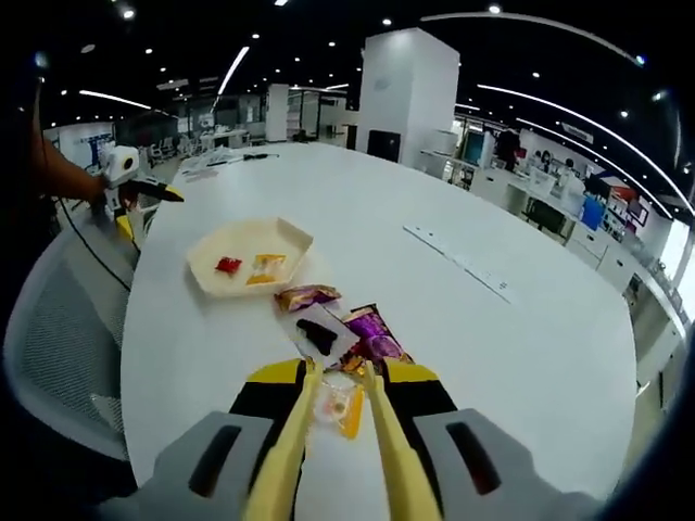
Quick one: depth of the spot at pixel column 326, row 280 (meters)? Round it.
0.34m

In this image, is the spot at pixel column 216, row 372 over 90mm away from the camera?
Yep

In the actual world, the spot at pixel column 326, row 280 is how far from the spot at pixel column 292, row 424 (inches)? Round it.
11in

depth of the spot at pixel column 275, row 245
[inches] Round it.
16in

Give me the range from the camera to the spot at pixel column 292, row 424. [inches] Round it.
2in

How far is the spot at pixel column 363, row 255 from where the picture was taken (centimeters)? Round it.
41cm

